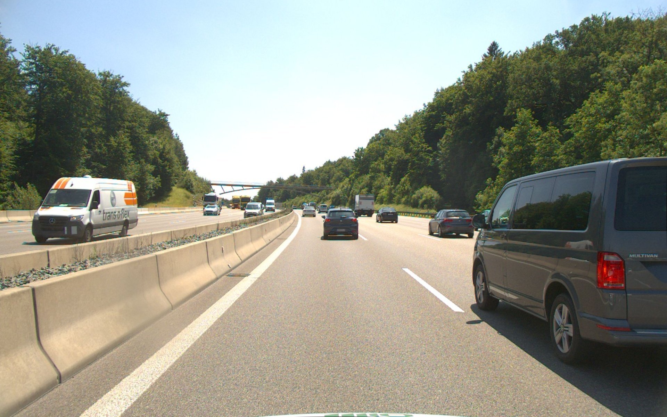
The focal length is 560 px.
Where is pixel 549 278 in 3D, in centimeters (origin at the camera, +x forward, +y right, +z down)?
(604, 226, 76)

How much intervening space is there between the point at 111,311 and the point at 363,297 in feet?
14.6

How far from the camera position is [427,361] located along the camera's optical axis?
5.59 meters

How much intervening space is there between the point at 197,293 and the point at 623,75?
6329 cm

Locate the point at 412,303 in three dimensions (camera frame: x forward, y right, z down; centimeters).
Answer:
(908, 120, 152)

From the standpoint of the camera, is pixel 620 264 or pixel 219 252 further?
pixel 219 252

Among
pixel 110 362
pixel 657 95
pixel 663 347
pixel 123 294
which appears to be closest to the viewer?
pixel 663 347

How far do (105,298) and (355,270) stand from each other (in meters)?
8.31

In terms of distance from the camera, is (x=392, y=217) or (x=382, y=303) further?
(x=392, y=217)

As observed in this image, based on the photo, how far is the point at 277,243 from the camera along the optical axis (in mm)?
23999

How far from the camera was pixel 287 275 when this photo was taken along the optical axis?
41.4ft

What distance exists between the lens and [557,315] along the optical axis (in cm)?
587

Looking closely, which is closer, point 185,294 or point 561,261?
point 561,261

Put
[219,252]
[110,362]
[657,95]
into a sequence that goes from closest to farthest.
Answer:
[110,362]
[219,252]
[657,95]

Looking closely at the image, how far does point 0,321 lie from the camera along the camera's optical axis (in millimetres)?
4289

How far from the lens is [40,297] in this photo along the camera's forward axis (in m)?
4.89

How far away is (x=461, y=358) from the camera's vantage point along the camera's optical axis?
18.9ft

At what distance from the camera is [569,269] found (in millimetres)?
5499

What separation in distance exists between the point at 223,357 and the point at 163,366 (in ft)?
2.05

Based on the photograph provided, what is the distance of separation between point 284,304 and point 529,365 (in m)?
4.34

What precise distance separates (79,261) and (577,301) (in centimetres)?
791

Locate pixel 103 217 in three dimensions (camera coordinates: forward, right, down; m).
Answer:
(23.96, -10.05, 0.51)

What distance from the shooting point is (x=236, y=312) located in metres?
8.19
